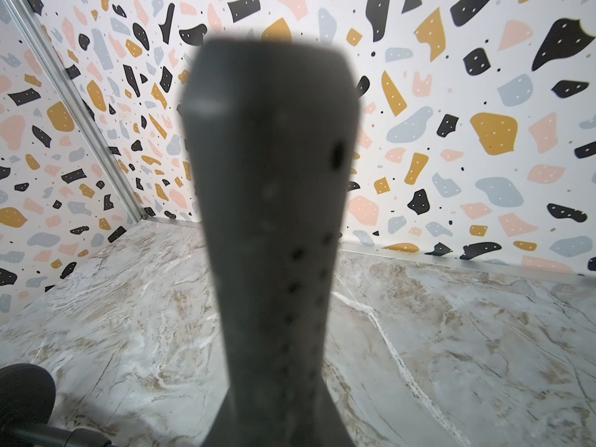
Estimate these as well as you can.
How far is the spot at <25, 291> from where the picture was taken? 21.7 inches
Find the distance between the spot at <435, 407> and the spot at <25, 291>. 33.3 inches
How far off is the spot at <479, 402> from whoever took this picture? 10.8 inches
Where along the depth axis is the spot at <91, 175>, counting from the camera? 25.7 inches
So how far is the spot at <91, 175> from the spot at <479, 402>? 35.5 inches
